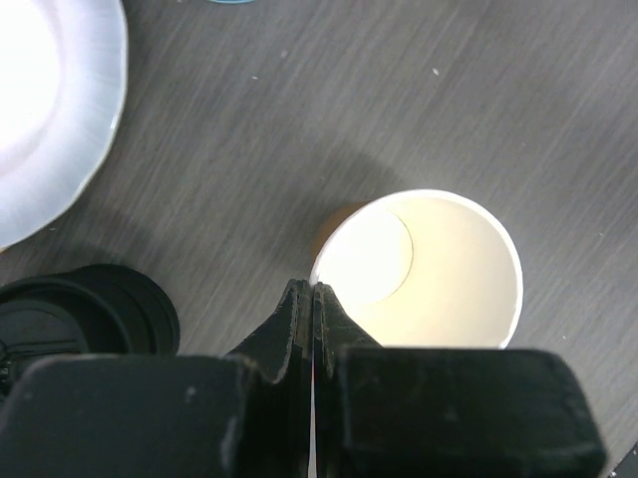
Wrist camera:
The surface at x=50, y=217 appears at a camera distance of 19.2 cm.
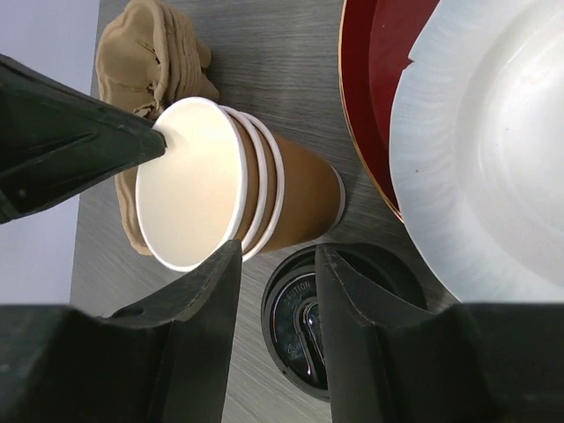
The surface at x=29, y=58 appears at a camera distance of 48.8 cm.
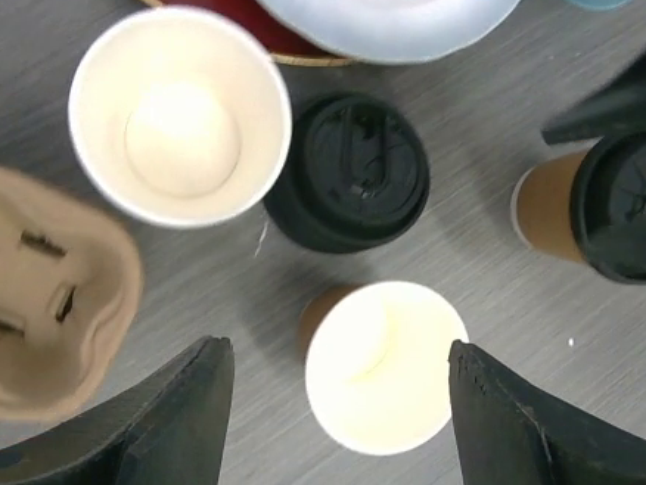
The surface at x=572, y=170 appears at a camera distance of 32.4 cm.
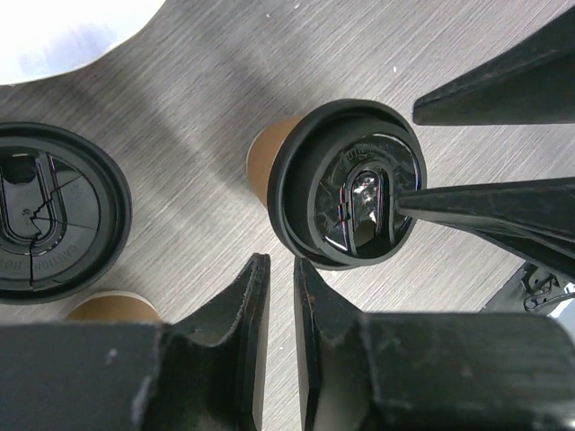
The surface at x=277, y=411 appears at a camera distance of 32.9 cm.
